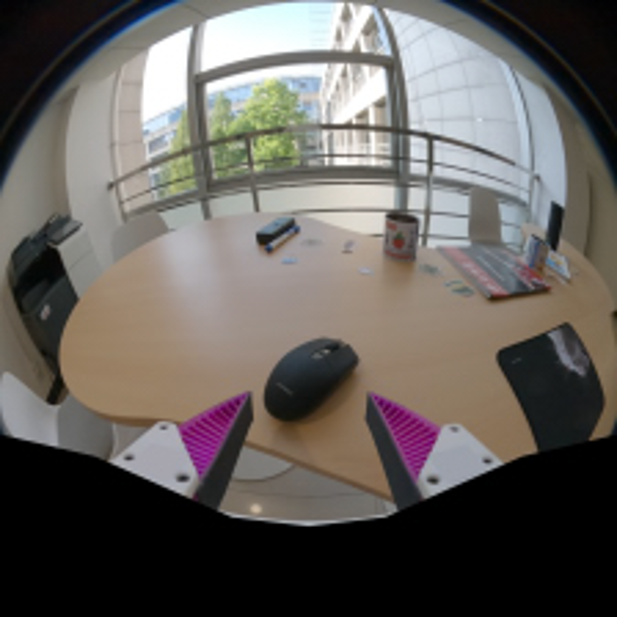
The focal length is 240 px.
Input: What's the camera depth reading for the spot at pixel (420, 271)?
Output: 417 mm
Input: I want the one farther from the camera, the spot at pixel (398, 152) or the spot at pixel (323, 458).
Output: the spot at pixel (398, 152)
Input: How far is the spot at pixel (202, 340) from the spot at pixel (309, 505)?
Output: 870 mm
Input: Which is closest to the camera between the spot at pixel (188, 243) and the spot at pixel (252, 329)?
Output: the spot at pixel (252, 329)
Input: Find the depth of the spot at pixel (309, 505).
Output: 719 mm
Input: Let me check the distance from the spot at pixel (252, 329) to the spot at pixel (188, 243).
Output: 485 mm
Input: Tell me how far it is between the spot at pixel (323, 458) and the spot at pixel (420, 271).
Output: 367 mm
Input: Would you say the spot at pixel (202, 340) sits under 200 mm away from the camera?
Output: no
